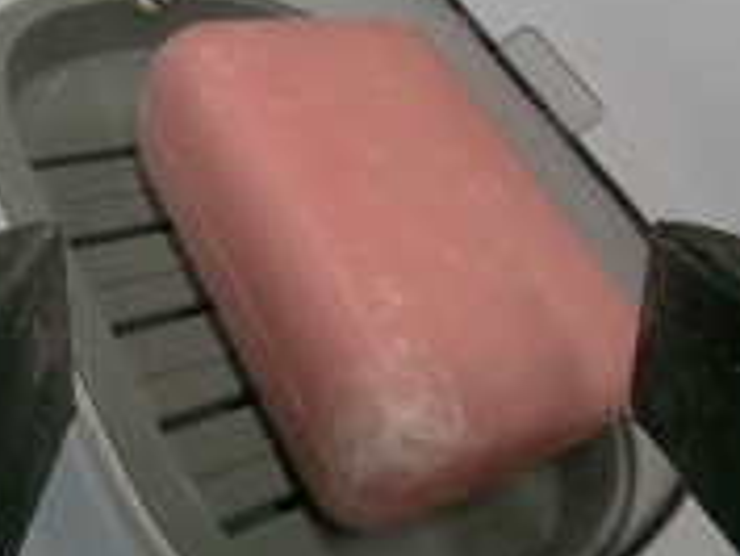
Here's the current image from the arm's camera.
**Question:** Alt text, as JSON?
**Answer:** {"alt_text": "Pink soap bar on a grey slatted dish, seen between dark gripper jaws"}

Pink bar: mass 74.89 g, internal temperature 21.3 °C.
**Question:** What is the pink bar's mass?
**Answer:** The pink bar's mass is 74.89 g.

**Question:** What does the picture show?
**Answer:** A pink bar of soap rests on a grey slatted dish, between two dark gripper jaws.

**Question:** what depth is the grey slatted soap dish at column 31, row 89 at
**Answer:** The camera is 15.2cm from the grey slatted soap dish at column 31, row 89.

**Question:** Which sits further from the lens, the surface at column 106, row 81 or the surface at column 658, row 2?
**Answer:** I think the surface at column 658, row 2.

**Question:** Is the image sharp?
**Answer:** No, it looks soft and slightly blurry.

